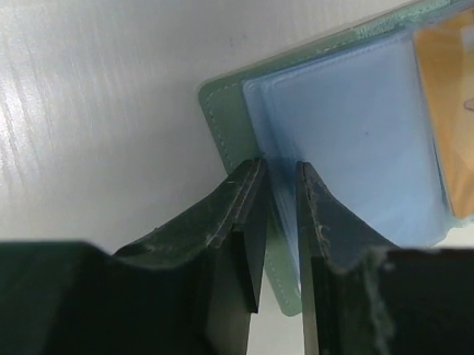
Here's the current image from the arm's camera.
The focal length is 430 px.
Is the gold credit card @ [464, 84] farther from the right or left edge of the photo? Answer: Left
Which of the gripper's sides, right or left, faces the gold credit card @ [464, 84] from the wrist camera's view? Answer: Right
